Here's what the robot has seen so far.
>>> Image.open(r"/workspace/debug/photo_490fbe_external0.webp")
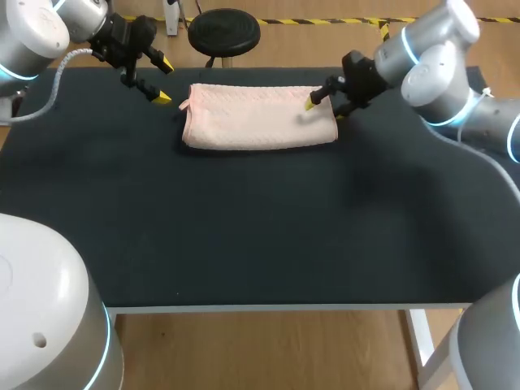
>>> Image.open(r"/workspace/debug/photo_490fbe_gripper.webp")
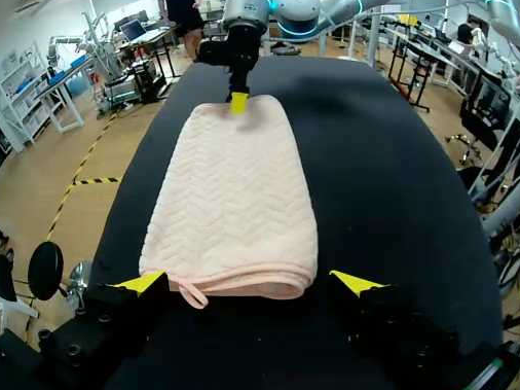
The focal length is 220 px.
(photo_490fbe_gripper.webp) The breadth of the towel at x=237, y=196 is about 206 millimetres.
